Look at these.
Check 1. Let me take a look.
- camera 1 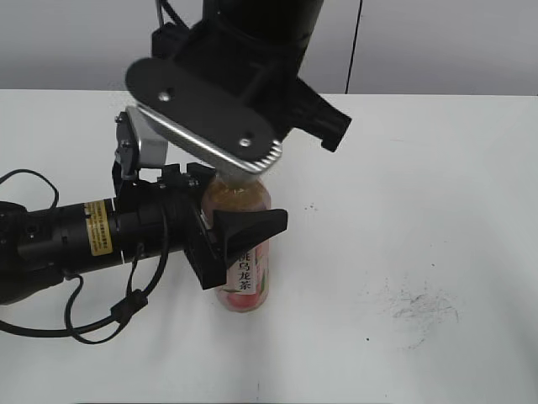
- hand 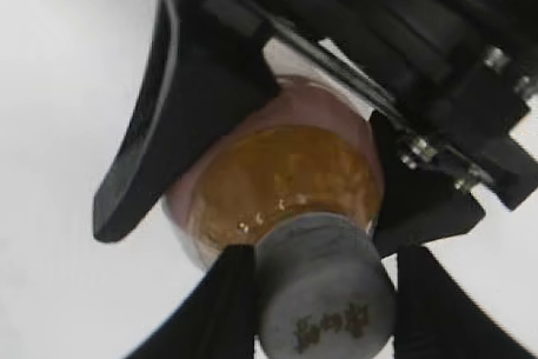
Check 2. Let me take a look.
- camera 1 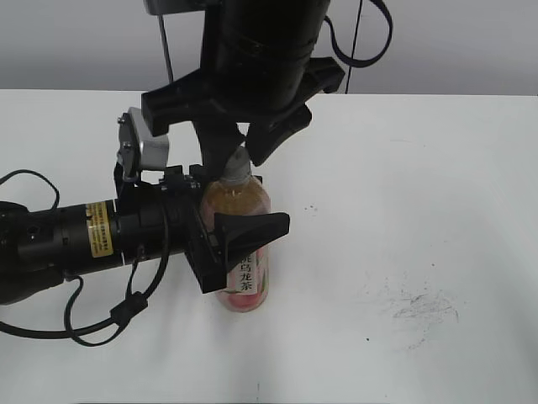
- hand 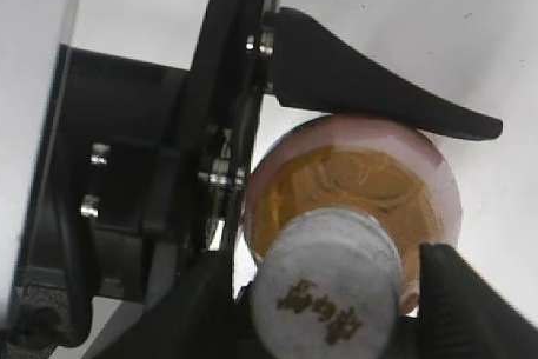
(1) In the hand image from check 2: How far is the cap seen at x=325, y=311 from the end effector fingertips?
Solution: 1.6 cm.
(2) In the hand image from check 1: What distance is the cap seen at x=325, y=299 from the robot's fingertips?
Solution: 1.7 cm.
